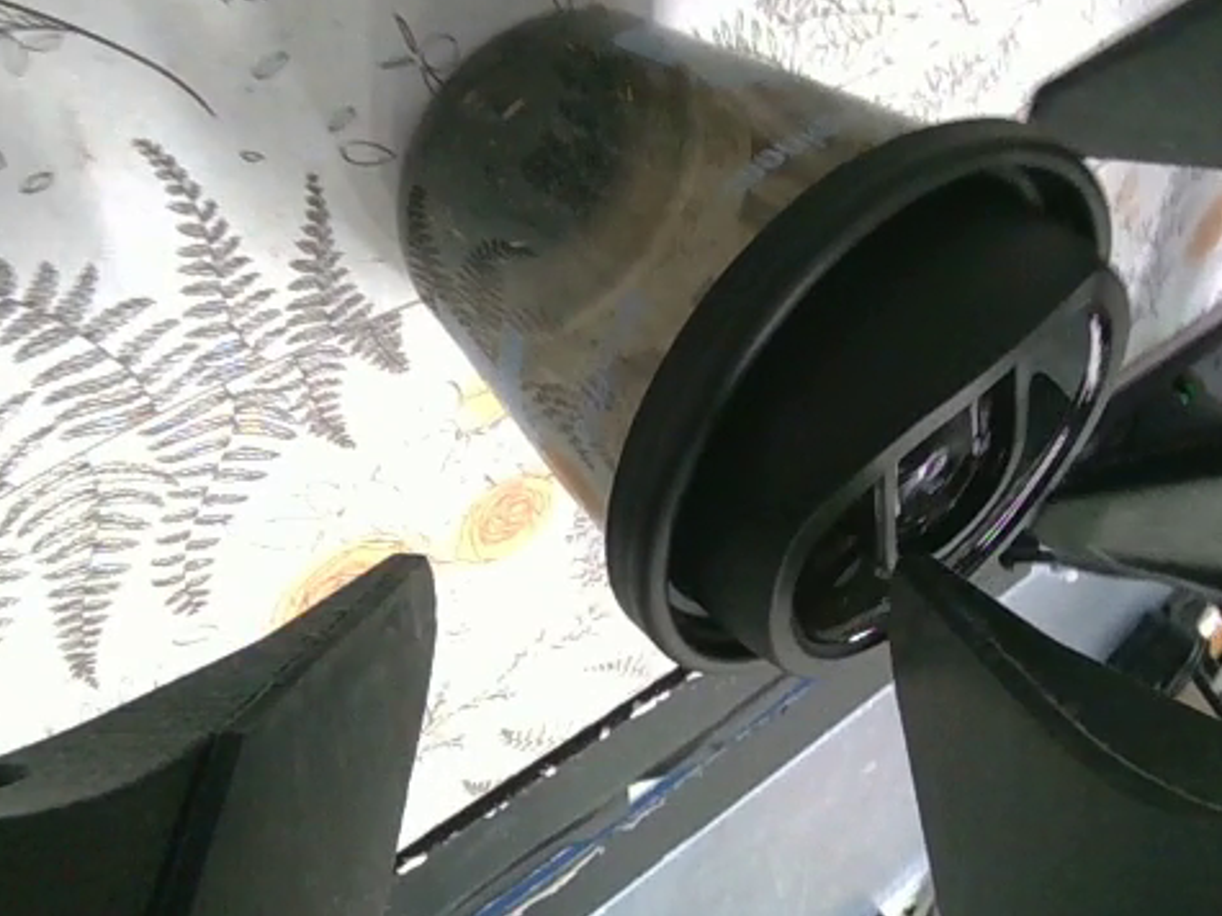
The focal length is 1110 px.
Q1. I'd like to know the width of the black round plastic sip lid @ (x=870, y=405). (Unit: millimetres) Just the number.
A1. 83

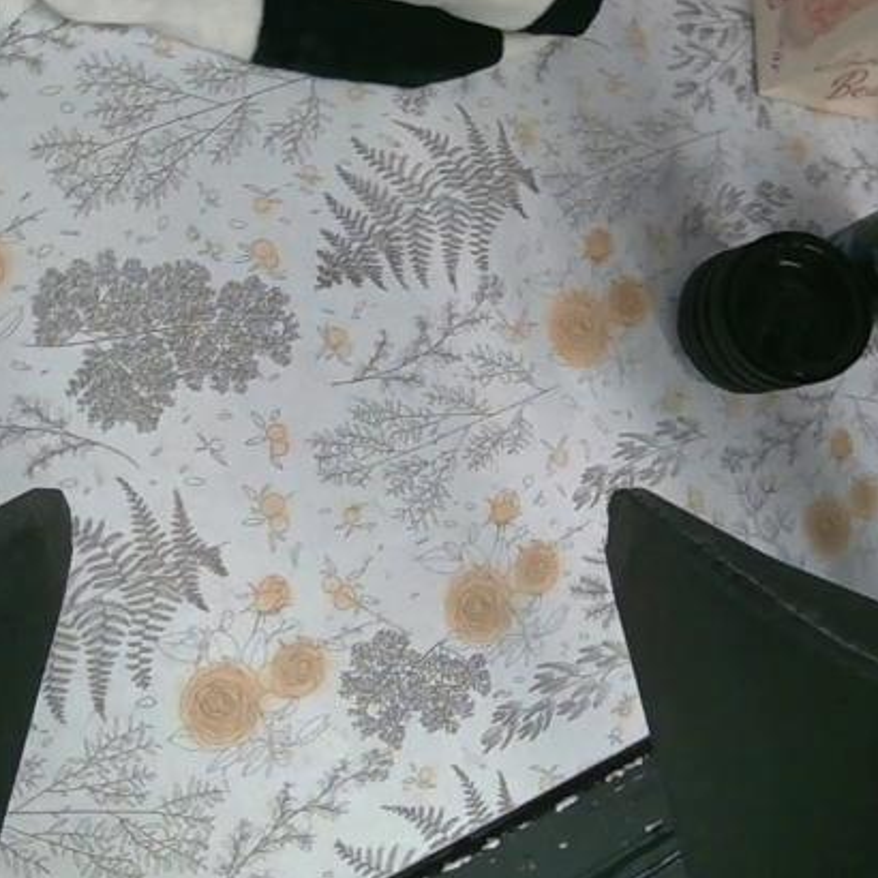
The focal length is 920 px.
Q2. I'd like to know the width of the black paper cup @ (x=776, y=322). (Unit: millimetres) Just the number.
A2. 105

